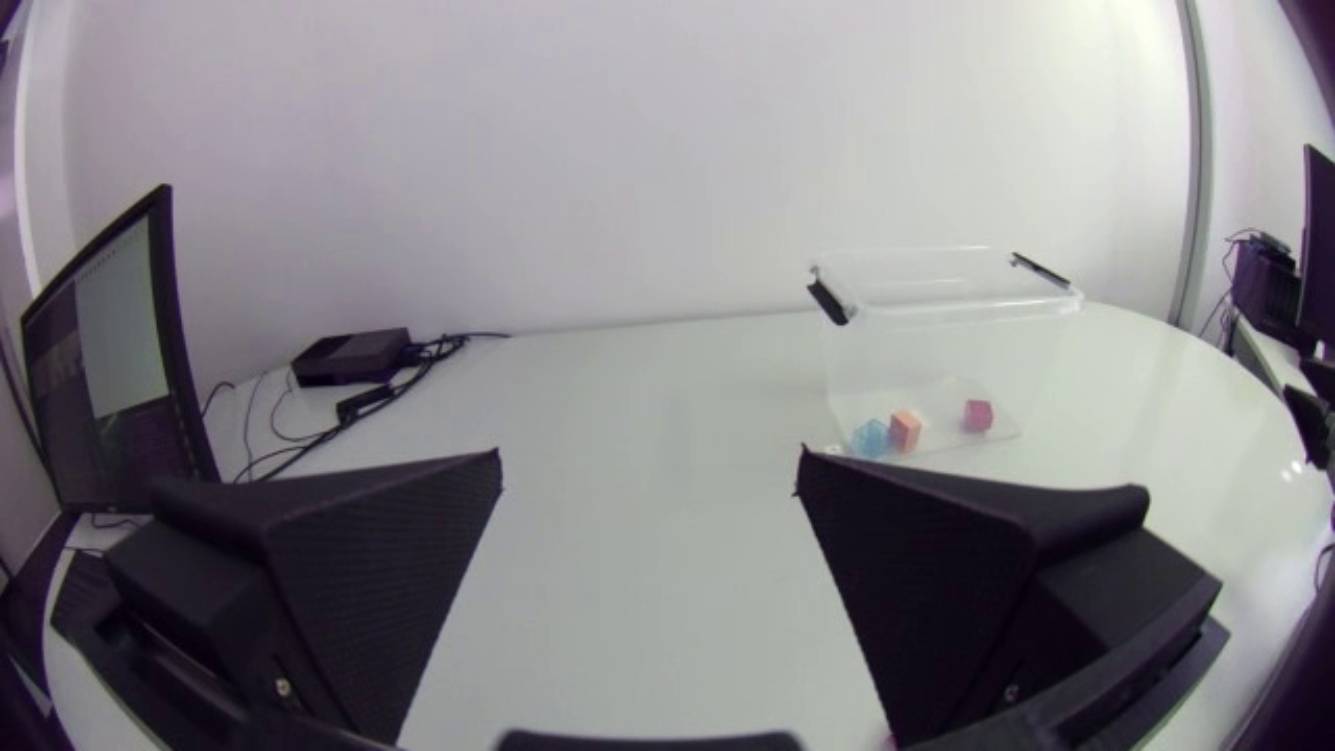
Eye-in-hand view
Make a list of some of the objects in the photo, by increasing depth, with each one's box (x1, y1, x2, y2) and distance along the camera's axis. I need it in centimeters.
1. clear plastic storage box: [811, 246, 1085, 461]; 36.2 cm
2. pink cube: [964, 398, 993, 432]; 39.8 cm
3. pink cube: [889, 409, 922, 453]; 41.7 cm
4. blue cube: [851, 419, 891, 459]; 43.6 cm
5. black power adapter box: [292, 328, 411, 388]; 71.8 cm

